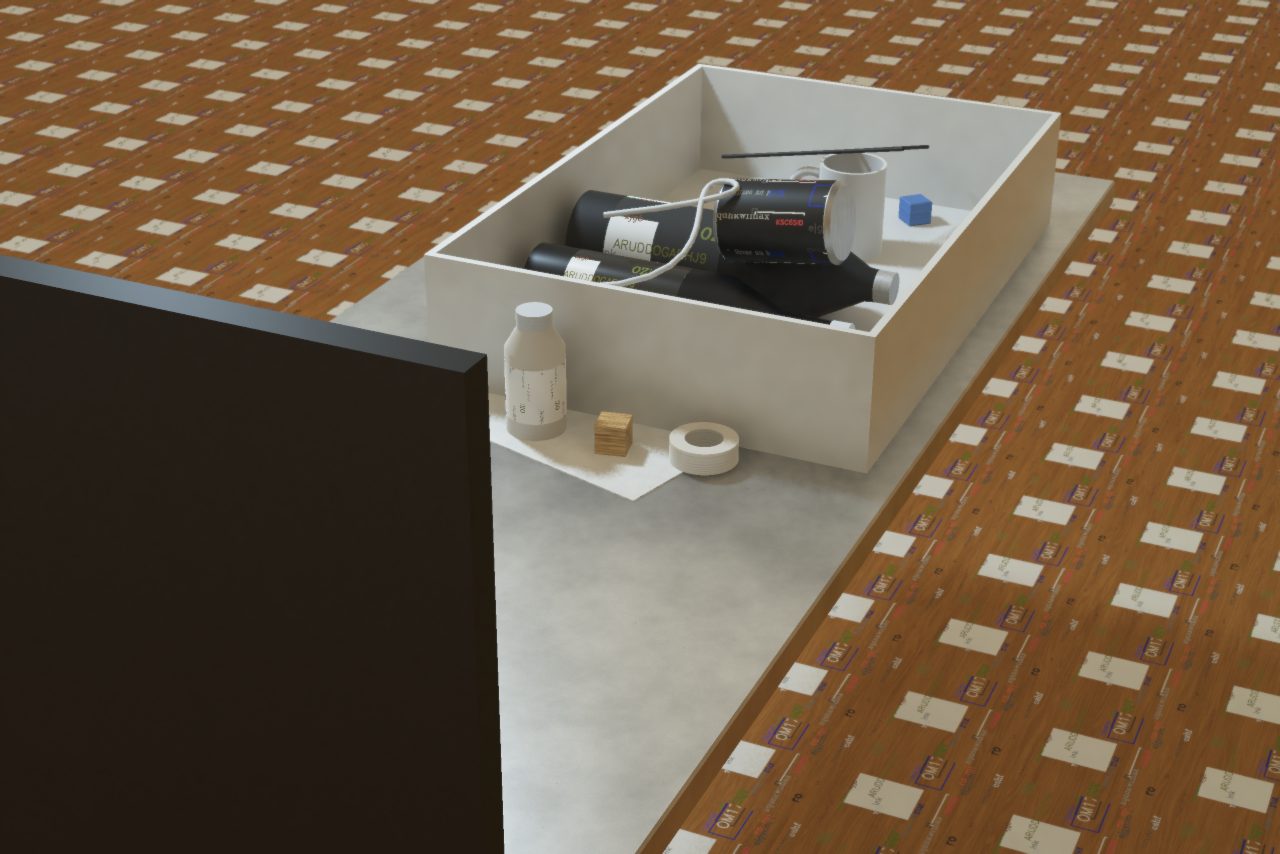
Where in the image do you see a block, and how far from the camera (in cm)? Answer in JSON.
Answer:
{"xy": [915, 210], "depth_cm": 205.6}

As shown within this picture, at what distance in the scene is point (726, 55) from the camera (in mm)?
5304

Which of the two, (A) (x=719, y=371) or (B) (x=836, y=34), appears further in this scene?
(B) (x=836, y=34)

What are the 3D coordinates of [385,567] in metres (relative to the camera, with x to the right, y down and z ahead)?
(-0.114, 0.063, 0.892)

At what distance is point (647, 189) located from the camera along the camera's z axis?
6.852ft

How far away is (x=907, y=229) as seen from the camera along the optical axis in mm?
2056

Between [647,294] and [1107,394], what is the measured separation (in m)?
2.06

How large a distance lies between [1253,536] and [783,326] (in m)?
1.73

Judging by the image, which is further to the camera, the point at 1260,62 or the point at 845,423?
the point at 1260,62

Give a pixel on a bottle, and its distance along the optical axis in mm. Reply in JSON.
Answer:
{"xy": [535, 375], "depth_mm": 1611}

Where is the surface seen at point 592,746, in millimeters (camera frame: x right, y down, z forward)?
(-30, 204, 1270)

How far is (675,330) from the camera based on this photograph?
1612 mm

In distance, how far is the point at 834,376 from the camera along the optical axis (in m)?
1.57

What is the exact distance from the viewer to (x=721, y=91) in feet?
7.11

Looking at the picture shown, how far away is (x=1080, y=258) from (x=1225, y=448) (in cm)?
83.0

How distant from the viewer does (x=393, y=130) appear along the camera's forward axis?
15.586 feet

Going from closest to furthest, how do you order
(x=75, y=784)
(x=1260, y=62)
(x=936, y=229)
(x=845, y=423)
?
1. (x=75, y=784)
2. (x=845, y=423)
3. (x=936, y=229)
4. (x=1260, y=62)

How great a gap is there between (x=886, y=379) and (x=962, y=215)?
0.55 meters

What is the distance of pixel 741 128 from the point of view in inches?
85.61
